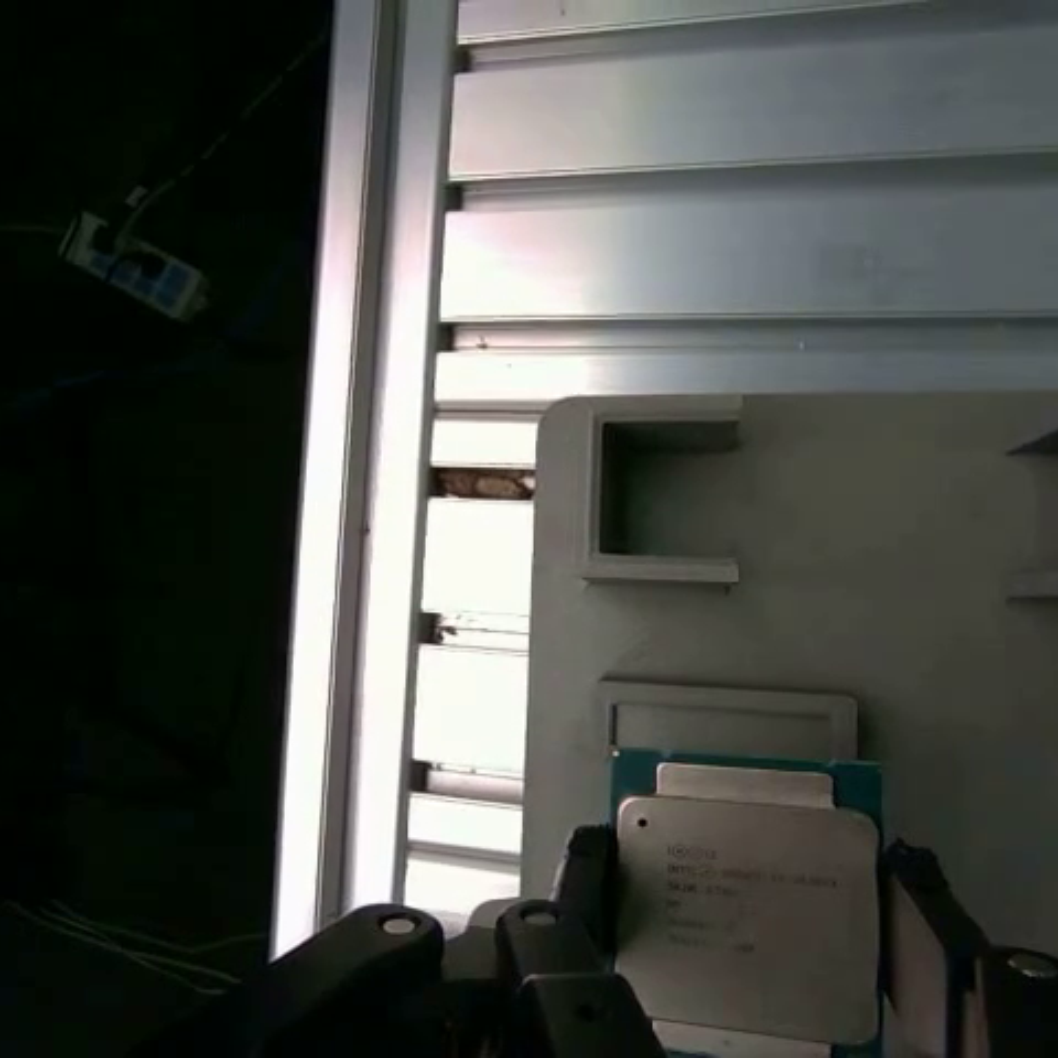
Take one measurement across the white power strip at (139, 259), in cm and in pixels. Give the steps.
Physical size: about 7.3 cm
Edge pixels: (124, 291), (149, 242)
Size in the image = sqrt((149 - 124)^2 + (291 - 242)^2) = 55 px
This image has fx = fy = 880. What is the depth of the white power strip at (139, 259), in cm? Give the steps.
Distance = focal length * physical size / size in the image = 880 * 7.3 / 55 = 116.8 cm
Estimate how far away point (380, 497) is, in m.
0.239
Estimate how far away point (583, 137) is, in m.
0.230
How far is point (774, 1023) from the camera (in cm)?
13.5
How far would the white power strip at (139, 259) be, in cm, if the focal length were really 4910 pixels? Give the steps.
Distance = focal length * physical size / size in the image = 4910 * 7.3 / 55 = 651.7 cm
